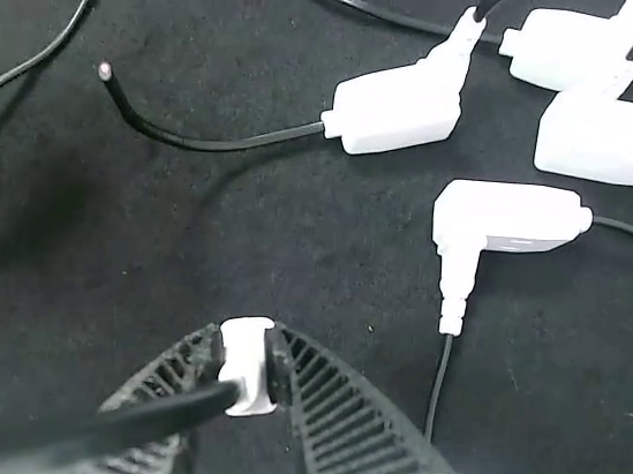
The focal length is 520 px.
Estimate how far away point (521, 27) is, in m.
0.251
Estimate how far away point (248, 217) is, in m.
0.226
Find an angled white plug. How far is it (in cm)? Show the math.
Location: (406, 106)
Edges: (399, 68), (440, 140)
Size in pixels = √((440 − 399)² + (140 − 68)²) = 83 px
True size ≈ 3.5 cm
Distance = focal length × true size ÷ size in pixels = 520 × 3.5 ÷ 83 = 21.9 cm
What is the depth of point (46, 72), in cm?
25.2
